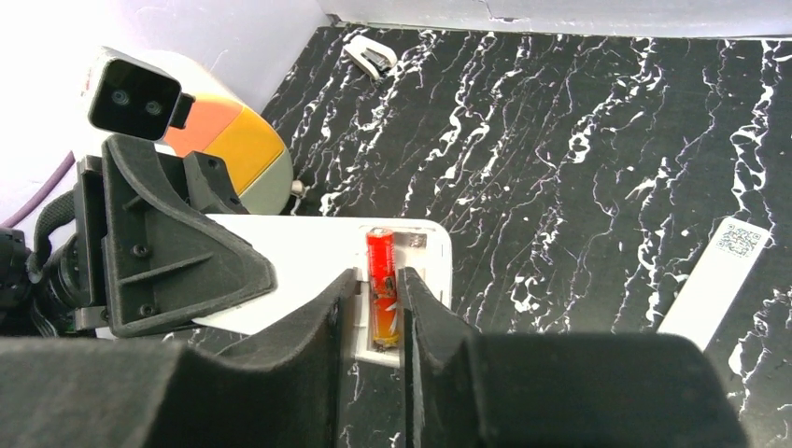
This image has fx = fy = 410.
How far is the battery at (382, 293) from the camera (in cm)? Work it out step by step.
True size ~ 4.2 cm
Edge pixels: (380, 228), (385, 348)
Size in pixels = sqrt((385 - 380)**2 + (348 - 228)**2) = 120 px
Distance = focal length * true size / size in pixels = 410 * 4.2 / 120 = 14.3 cm
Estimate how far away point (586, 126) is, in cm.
49.2
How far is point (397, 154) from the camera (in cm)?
58.9
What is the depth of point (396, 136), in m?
0.604
